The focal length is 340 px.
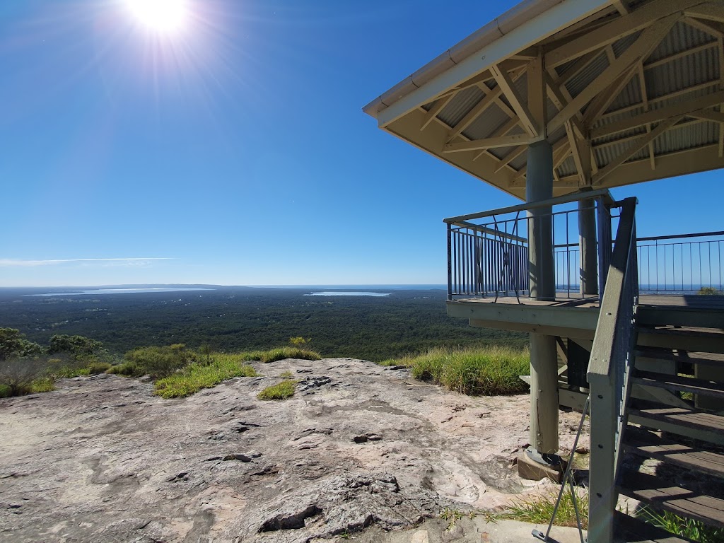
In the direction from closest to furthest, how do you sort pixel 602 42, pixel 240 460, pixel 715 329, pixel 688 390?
pixel 688 390 → pixel 715 329 → pixel 602 42 → pixel 240 460

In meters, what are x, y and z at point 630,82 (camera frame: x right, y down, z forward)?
(4.27, -3.01, 5.37)

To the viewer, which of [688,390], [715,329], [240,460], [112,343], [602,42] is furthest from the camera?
[112,343]

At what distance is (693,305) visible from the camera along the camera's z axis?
132 inches

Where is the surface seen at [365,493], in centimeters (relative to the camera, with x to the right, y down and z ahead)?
(4, 227, 345)

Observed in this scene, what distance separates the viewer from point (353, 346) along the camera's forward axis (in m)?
30.3

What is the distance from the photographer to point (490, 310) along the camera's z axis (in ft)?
12.0

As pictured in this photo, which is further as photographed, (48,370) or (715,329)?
(48,370)

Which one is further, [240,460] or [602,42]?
[240,460]

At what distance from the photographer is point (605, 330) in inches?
85.2

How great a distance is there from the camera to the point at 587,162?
5.57 meters

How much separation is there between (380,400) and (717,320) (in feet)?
17.7

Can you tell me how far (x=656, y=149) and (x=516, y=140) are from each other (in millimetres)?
4520

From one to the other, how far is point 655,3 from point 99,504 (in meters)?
7.64

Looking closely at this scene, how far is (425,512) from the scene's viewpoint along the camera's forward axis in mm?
3207

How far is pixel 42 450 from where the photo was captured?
5047 mm

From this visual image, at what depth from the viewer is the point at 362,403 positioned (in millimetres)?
6770

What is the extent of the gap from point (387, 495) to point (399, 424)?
7.40 feet

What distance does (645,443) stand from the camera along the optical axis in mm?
2436

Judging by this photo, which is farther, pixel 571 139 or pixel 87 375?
pixel 87 375

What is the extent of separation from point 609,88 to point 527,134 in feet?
8.20

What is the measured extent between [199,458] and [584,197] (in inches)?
218

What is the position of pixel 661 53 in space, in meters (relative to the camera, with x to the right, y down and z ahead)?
(4.29, -3.13, 4.83)
